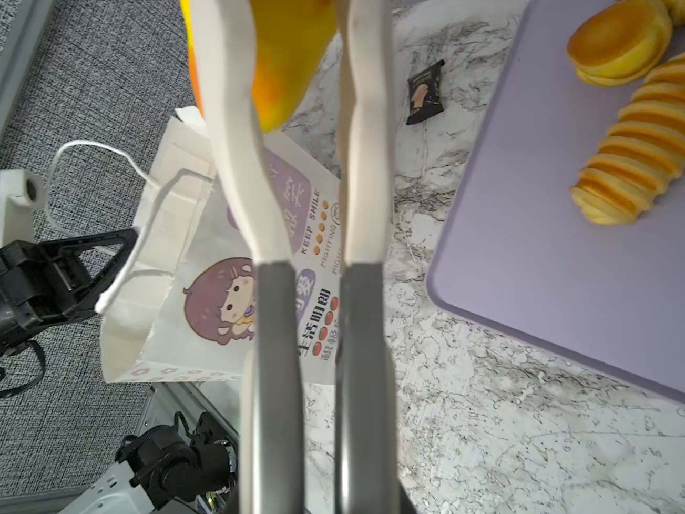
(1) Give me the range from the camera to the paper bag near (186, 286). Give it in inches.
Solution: Maybe 10.2 in.
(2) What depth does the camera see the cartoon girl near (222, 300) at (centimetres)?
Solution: It's 28.4 cm away.
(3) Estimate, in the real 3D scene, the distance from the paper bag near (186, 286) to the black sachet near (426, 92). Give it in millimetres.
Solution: approx 395 mm
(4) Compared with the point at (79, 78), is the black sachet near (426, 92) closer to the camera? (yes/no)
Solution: yes
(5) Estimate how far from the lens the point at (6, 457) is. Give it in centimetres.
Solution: Around 58.5 cm.
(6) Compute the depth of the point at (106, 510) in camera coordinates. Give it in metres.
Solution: Estimated at 0.391 m.
